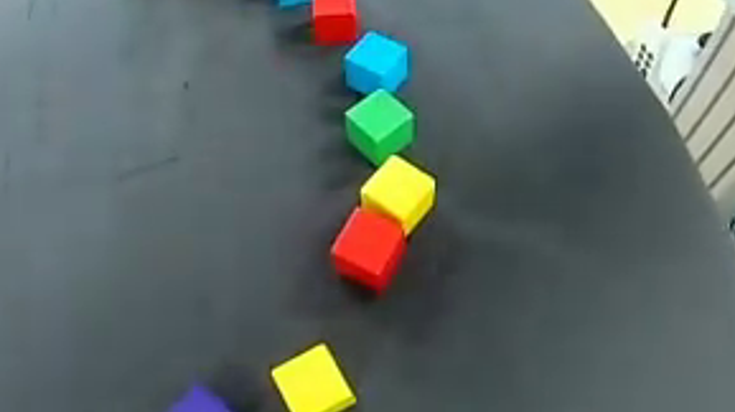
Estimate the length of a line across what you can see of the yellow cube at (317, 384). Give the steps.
True size ~ 3.0 cm
Edges: (285, 402), (338, 373)
Size in the image = sqrt((338 - 285)**2 + (402 - 373)**2) = 60 px
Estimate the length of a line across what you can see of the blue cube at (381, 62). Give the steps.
True size ~ 4.2 cm
Edges: (344, 62), (408, 62)
Size in the image = 408 - 344 = 64 px
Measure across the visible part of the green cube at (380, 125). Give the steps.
True size ~ 4.0 cm
Edges: (356, 101), (402, 148)
Size in the image = sqrt((402 - 356)**2 + (148 - 101)**2) = 66 px
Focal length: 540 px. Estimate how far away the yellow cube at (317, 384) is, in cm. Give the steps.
Depth = focal length * true size / size in the image = 540 * 3.0 / 60 = 27.0 cm
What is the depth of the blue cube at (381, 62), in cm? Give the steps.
Depth = focal length * true size / size in the image = 540 * 4.2 / 64 = 35.4 cm
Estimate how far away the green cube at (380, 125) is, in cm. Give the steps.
Depth = focal length * true size / size in the image = 540 * 4.0 / 66 = 32.7 cm
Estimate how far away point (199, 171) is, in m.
0.35
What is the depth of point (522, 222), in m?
0.31
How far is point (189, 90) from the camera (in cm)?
37.9
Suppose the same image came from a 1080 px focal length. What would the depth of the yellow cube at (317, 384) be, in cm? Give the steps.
Depth = focal length * true size / size in the image = 1080 * 3.0 / 60 = 54.0 cm
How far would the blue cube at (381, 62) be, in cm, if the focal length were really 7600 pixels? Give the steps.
Depth = focal length * true size / size in the image = 7600 * 4.2 / 64 = 498.8 cm
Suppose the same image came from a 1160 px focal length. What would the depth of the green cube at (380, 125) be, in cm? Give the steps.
Depth = focal length * true size / size in the image = 1160 * 4.0 / 66 = 70.3 cm
